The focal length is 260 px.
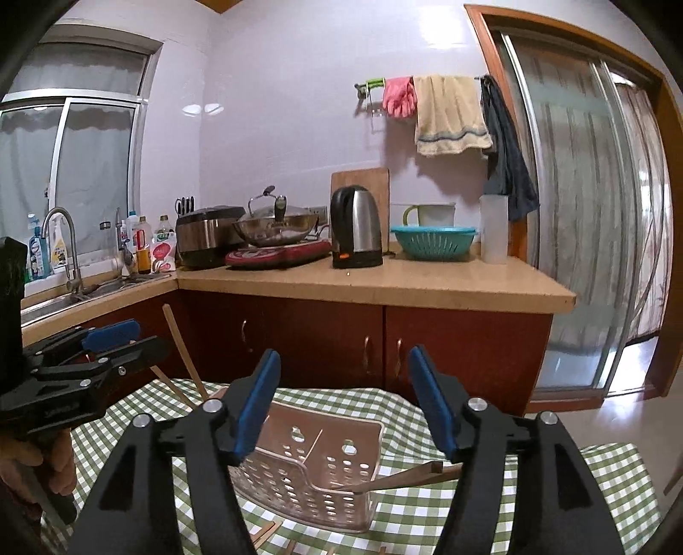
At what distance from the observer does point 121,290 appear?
64.2cm

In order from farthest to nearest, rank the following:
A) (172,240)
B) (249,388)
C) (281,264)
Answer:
(172,240) → (281,264) → (249,388)

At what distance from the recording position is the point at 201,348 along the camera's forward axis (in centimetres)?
84.8

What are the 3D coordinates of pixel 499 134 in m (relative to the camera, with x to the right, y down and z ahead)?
(0.570, -0.564, 0.710)

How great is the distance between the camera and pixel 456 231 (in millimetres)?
692

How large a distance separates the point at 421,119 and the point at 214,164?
1.217m

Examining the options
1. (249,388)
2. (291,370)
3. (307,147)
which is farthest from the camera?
(307,147)

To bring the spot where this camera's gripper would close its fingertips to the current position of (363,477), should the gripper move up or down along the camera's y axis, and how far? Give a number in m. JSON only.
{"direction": "down", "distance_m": 0.165}

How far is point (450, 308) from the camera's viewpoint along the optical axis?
47.5 cm

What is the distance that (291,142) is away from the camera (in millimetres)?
1126

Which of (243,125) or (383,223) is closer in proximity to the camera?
(383,223)

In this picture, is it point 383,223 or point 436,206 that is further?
point 383,223

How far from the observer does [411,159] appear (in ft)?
3.134

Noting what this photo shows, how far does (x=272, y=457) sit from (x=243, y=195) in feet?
4.518

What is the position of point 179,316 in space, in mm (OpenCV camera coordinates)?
(-596, 102, 813)

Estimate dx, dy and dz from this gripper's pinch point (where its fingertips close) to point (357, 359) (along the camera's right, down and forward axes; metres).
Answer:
(0.033, 0.131, 0.472)

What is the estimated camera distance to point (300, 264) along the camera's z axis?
84.5 cm

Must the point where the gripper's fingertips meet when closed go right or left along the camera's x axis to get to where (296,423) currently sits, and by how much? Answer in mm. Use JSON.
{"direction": "left", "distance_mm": 49}

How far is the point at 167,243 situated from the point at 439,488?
4.166ft

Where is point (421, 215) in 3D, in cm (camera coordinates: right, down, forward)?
(26.0, -24.1, 82.3)

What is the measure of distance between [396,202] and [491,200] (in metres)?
0.427

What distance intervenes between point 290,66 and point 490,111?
1051 mm

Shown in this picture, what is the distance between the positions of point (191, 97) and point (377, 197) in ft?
4.885

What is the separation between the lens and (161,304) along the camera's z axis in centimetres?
74.2

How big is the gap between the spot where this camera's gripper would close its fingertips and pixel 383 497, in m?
0.260

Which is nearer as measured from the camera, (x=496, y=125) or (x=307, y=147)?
(x=496, y=125)

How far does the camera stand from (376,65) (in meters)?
0.876
